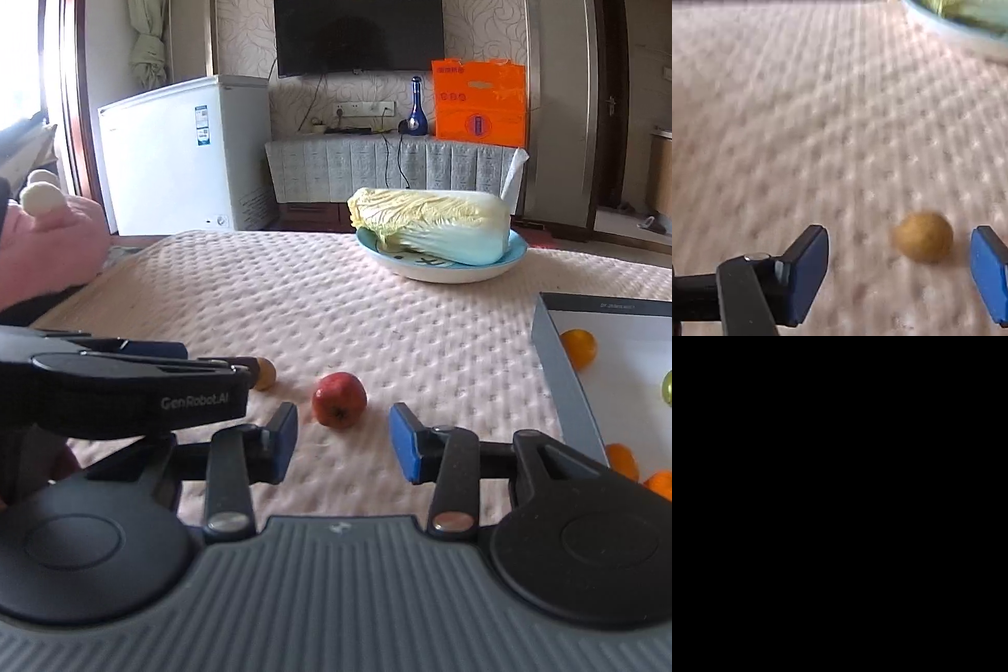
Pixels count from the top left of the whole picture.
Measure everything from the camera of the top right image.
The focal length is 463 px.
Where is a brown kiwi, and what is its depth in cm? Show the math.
Position in the image: (922, 237)
Endpoints: (891, 237), (953, 237)
Size in the image = 953 - 891 = 62 px
Physical size ~ 2.7 cm
Distance = focal length * physical size / size in the image = 463 * 2.7 / 62 = 20.2 cm
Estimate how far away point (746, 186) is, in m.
0.230
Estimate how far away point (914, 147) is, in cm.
27.1
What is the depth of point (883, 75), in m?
0.338
